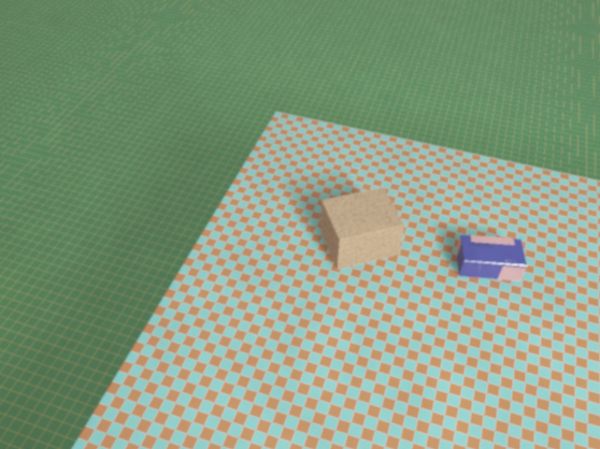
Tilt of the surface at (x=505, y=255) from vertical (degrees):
90
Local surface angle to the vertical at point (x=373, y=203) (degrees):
90
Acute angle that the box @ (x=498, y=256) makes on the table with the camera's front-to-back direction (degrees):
84
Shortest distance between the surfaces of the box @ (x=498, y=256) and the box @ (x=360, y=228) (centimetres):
7.7
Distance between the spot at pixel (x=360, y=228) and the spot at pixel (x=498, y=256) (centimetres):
17.8
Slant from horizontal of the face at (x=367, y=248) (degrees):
90
